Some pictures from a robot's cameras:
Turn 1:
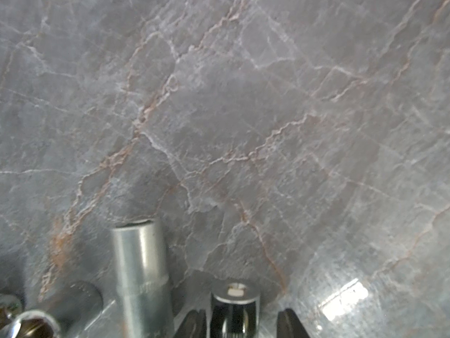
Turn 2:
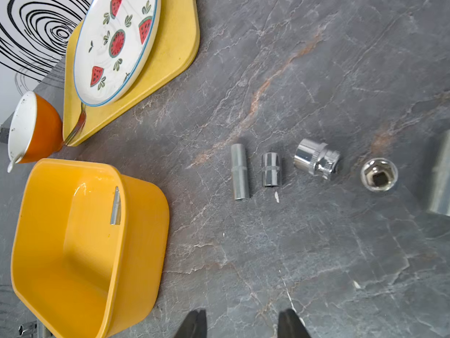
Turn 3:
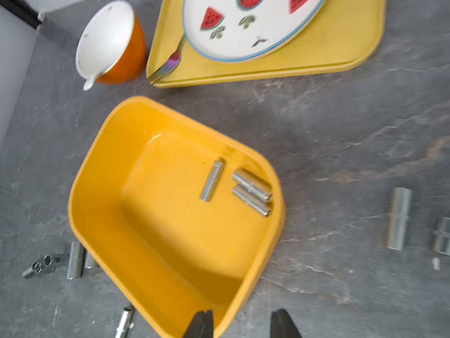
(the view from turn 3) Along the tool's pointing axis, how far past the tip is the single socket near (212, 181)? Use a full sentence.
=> The gripper's remaining advance to be level with the single socket near (212, 181) is 18.6 cm.
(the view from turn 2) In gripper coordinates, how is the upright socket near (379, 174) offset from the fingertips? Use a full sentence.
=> The three-part move needed to put the fingertips on the upright socket near (379, 174) is 8.2 cm right, 2.6 cm up and 7.2 cm forward.
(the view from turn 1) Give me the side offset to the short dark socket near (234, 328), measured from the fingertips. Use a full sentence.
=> Compared with the fingertips, the short dark socket near (234, 328) sits off to the side by 0.3 cm left.
